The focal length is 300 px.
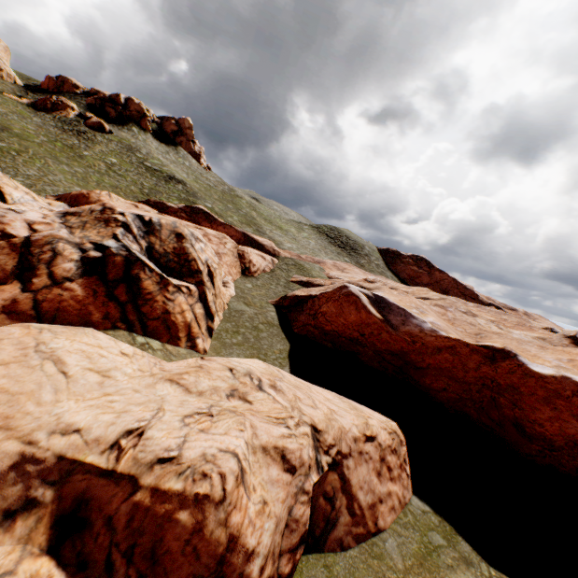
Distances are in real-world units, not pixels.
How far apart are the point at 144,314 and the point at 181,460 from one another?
928 cm

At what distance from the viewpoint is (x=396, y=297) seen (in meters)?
23.8

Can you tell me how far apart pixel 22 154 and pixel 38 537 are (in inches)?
1456

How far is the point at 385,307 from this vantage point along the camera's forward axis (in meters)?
22.5

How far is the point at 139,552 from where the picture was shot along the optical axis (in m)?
6.99

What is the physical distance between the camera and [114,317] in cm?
1442

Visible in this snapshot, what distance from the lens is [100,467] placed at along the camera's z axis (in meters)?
7.69

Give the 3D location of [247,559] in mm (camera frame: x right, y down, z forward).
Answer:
(-1033, 6799, 7599)

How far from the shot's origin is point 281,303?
90.2 feet

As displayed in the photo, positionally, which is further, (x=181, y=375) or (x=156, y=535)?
(x=181, y=375)

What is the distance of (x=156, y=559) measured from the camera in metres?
6.92

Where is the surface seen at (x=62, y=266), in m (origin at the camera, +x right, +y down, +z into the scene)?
(-10.14, -1.02, 13.39)

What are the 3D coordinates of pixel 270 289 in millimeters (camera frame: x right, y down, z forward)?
(-1904, 61, 30434)

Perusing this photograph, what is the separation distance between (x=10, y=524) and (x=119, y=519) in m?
2.25

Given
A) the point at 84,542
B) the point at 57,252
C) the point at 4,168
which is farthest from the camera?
the point at 4,168

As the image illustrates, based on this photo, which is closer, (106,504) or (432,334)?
(106,504)

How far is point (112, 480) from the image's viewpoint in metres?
7.47

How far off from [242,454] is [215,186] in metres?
58.4

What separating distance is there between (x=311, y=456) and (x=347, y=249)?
53.0m

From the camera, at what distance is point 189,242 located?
19.7 metres

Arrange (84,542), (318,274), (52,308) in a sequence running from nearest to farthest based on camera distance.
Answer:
(84,542)
(52,308)
(318,274)

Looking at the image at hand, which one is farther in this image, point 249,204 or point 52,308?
point 249,204

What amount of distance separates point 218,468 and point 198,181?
185ft
